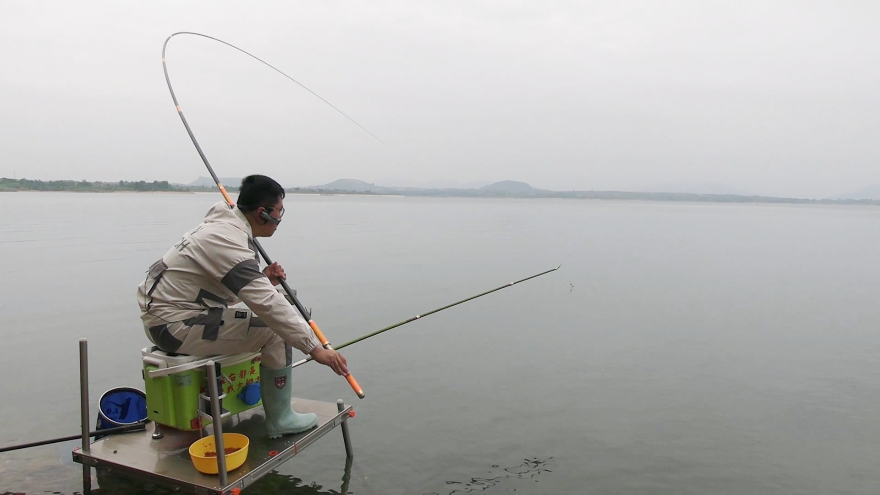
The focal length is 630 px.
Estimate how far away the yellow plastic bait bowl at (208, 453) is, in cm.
356.8
